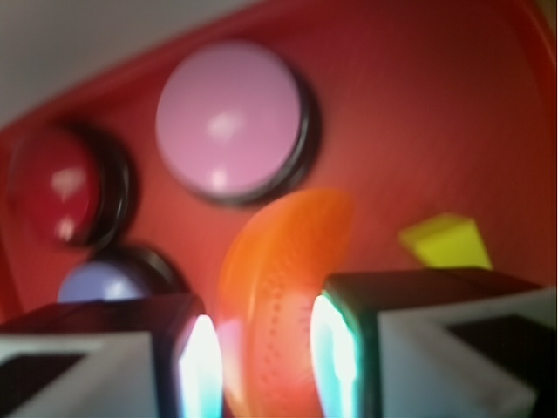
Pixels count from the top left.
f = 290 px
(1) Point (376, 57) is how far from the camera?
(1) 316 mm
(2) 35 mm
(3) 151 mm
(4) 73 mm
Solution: 3
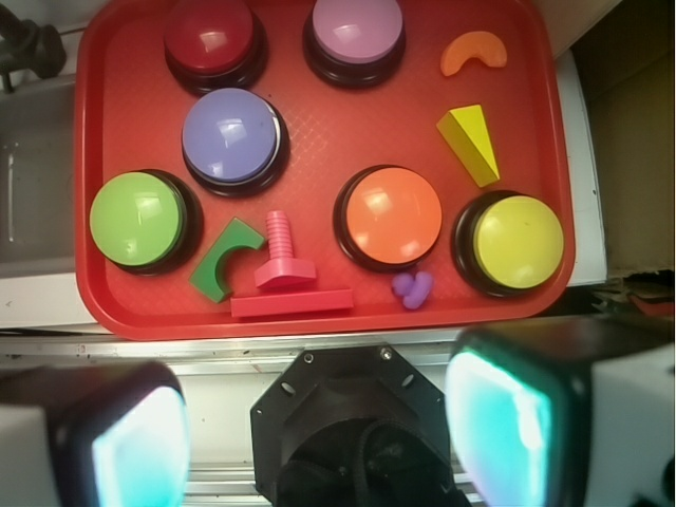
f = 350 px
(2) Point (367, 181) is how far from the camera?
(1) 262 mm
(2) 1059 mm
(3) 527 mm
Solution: 1
